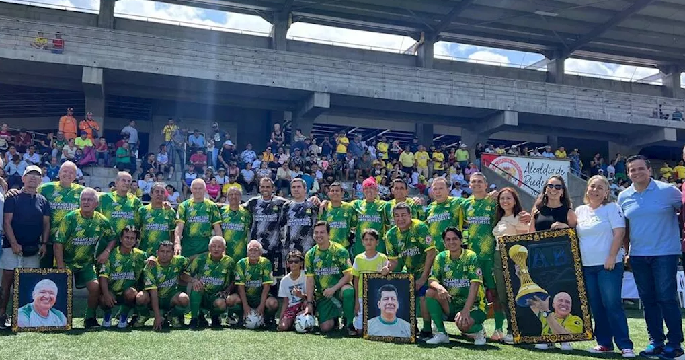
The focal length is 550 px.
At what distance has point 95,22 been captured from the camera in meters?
20.0

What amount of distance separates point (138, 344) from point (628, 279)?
362 inches

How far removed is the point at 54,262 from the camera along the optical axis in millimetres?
6507

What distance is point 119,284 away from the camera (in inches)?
259

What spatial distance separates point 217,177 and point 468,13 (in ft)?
44.8

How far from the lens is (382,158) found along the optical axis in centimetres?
1979

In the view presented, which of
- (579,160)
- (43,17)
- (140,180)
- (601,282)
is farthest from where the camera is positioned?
(579,160)

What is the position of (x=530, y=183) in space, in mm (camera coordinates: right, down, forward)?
(5970, 107, 17965)

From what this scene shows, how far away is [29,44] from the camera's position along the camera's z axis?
1761 cm

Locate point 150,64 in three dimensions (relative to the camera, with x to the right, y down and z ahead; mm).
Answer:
(-6557, -3956, 18660)

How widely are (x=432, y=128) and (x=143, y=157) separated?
12585 millimetres

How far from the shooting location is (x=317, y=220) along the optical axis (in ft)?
24.6

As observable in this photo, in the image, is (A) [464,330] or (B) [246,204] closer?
(A) [464,330]

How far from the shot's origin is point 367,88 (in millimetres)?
21258

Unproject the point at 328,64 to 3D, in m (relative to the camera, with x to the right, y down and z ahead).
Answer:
(-0.55, -4.40, 21.06)

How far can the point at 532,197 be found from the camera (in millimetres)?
17954

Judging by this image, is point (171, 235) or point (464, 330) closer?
point (464, 330)

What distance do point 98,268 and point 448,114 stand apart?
1926 centimetres

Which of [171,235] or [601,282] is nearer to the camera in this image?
[601,282]

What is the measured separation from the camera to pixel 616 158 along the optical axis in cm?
2524

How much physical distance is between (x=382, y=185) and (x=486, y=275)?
1033 cm

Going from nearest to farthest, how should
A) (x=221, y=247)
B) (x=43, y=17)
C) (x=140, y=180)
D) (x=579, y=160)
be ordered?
(x=221, y=247) < (x=140, y=180) < (x=43, y=17) < (x=579, y=160)

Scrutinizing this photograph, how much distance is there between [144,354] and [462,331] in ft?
10.4
